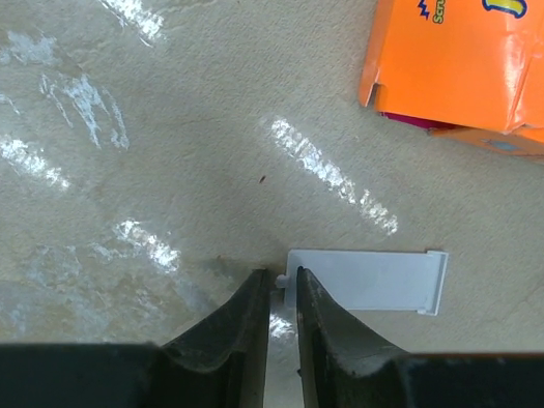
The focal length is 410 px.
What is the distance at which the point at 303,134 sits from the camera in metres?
0.142

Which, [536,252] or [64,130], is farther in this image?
[536,252]

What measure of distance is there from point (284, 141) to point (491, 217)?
0.087 m

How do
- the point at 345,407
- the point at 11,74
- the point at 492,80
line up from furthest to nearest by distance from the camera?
1. the point at 11,74
2. the point at 492,80
3. the point at 345,407

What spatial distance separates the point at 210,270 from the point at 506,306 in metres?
0.123

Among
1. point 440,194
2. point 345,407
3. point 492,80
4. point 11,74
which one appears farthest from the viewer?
point 440,194

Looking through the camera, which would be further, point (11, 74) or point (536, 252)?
point (536, 252)

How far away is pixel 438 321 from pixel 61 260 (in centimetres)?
14.6

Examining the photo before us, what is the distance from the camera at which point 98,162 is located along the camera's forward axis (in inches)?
5.40

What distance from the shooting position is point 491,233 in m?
0.157

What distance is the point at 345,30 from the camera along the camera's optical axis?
0.446 feet

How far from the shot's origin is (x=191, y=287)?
0.149m

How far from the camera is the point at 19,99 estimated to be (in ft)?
0.429

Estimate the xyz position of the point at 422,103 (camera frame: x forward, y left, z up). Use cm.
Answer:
(11.3, -4.2, 2.8)

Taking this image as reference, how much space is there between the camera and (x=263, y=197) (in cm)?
14.5

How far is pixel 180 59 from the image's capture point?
0.133 meters

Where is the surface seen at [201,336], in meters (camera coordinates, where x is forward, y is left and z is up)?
(0.083, 0.015, -0.027)

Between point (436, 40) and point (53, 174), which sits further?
point (53, 174)

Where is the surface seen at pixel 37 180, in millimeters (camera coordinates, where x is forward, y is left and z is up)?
(136, 77, 8)

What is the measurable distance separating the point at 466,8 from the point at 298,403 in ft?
0.496

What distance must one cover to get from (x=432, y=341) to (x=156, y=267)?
0.115m

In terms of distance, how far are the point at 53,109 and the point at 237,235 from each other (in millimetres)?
72

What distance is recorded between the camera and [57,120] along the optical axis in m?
0.133
